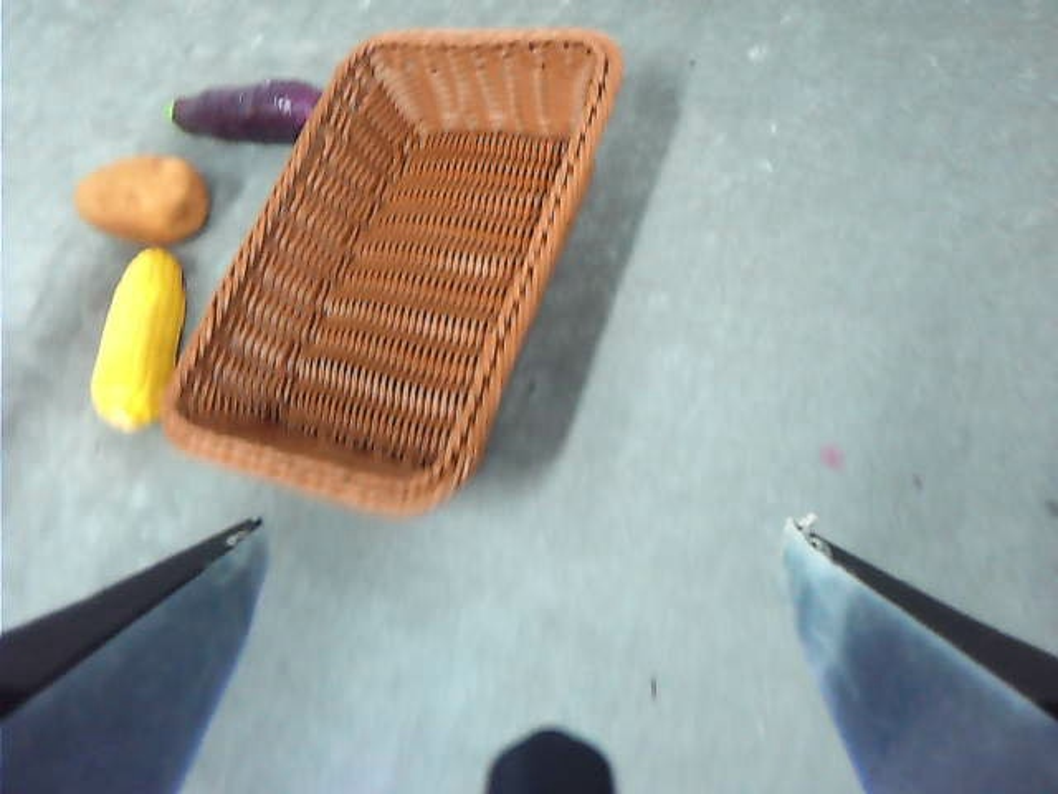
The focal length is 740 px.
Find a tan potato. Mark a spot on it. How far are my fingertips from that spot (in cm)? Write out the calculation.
Where the fingertips would meet: pixel (541, 538), depth ≈ 13.4 cm
Tan potato: pixel (149, 199), depth ≈ 51.3 cm
Forward = object depth − fingertip depth = 51.3 − 13.4 = 37.9 cm
Right of the fingertips ≈ -26.9 cm
Down from the fingertips ≈ -16.0 cm
Distance = √(forward² + right² + down²) = √(37.9² + (-26.9)² + (-16.0)²) = 49.2 cm
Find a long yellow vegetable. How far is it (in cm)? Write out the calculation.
Pixel: (144, 318)
Edge pixels: (120, 427), (161, 248)
Span in pixels = √((161 − 120)² + (427 − 248)²) = 184 px
Actual span ≈ 12.8 cm
Depth = focal length × actual span / span in pixels = 740 × 12.8 / 184 = 51.5 cm
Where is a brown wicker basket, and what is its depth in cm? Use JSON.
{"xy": [347, 363], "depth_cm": 45.1}
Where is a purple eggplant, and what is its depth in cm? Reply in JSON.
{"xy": [270, 111], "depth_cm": 53.4}
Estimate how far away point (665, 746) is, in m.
0.33
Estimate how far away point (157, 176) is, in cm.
51.8
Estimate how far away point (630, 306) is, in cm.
41.9
